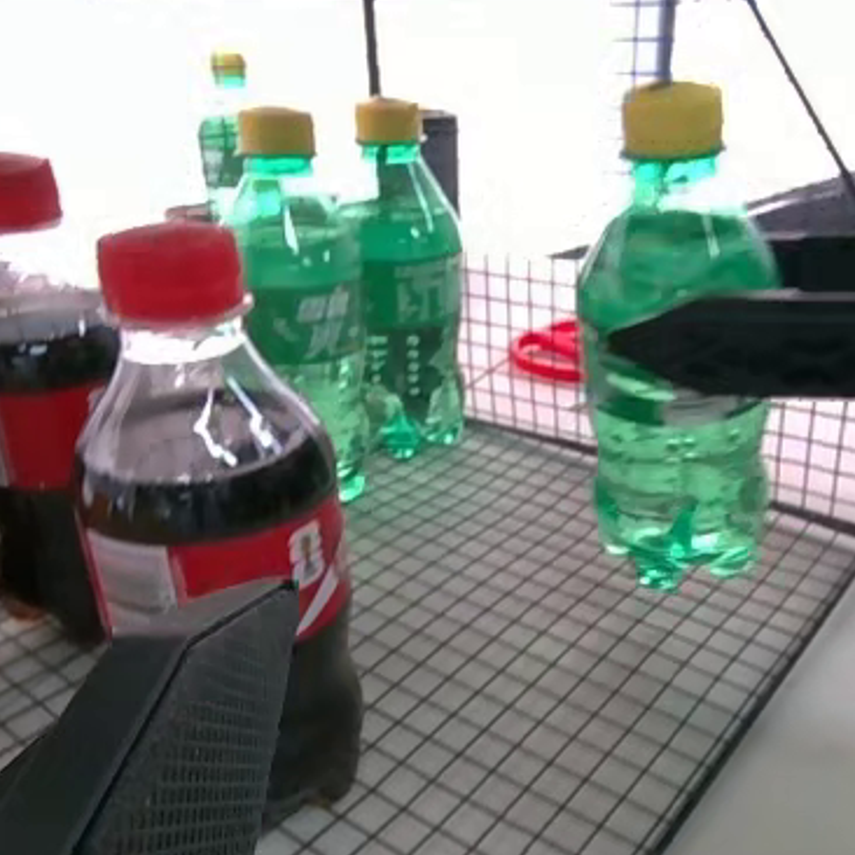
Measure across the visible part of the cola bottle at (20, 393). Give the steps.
Real size: about 14.7 cm
Opposite edges: (8, 609), (34, 156)
Size in pixels = sqrt((34 - 8)^2 + (609 - 156)^2) = 454 px
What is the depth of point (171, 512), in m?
0.202
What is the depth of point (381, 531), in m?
0.391
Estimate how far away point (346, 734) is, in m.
0.254
